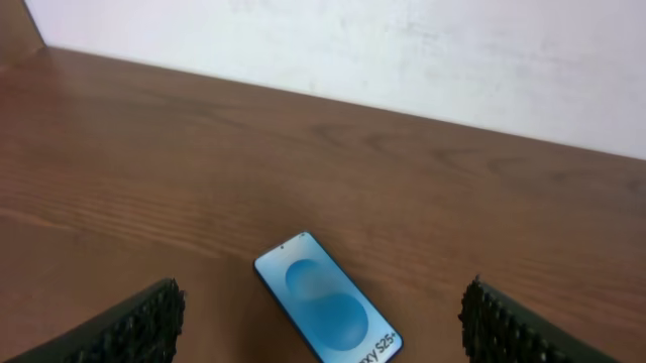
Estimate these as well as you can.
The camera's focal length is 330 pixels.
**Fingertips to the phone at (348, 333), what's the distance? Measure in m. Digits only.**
0.236

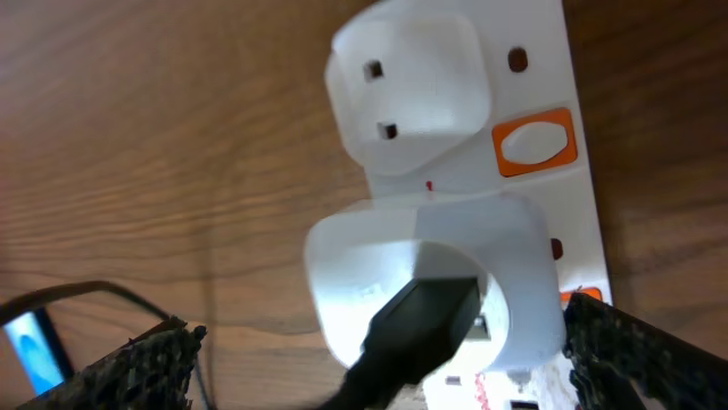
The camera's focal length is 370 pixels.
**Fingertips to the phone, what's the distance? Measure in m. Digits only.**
0.372

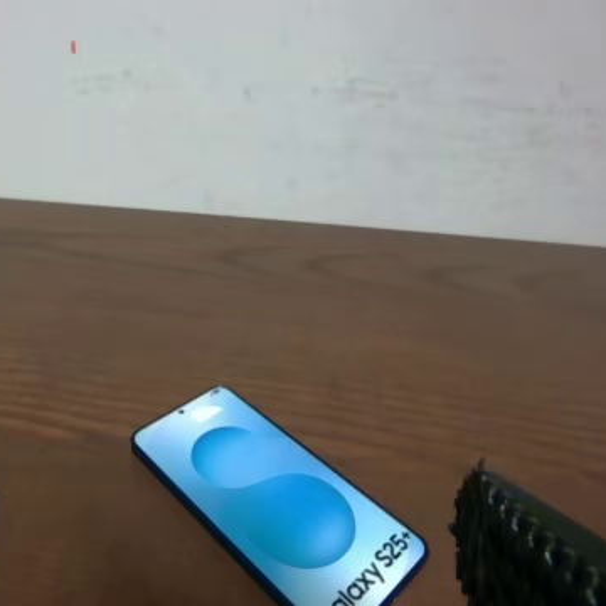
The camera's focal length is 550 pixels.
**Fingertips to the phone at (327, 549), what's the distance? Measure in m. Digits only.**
0.192

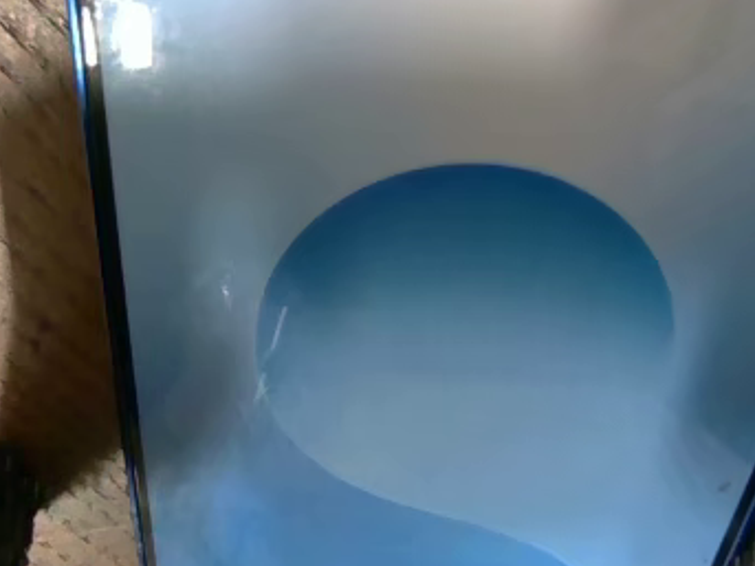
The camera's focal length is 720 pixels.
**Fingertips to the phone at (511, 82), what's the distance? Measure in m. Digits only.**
0.058

